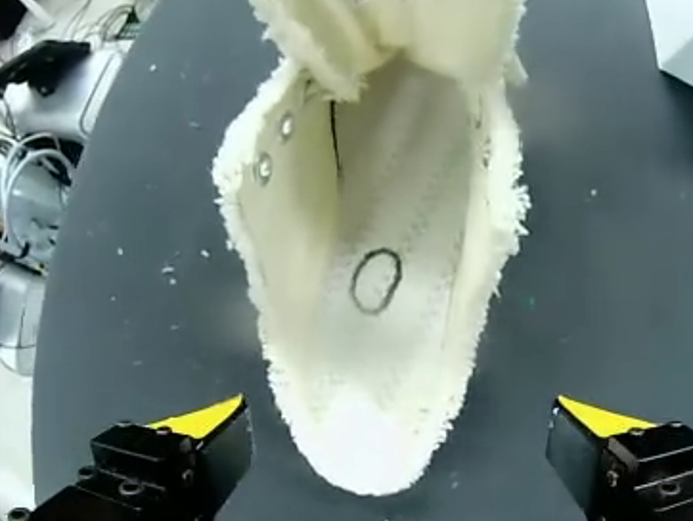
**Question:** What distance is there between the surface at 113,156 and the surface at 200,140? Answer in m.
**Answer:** Around 0.066 metres, point to point.

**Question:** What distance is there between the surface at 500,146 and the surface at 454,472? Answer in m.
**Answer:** Around 0.166 metres, point to point.

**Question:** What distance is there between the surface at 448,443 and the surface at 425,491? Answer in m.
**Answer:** Around 0.030 metres, point to point.

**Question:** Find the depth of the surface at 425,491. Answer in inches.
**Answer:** Looks like 7.4 inches.

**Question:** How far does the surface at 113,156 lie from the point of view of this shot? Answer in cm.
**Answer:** About 22.6 centimetres from the camera.

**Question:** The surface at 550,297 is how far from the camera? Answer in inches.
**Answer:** It's about 7.7 inches away.

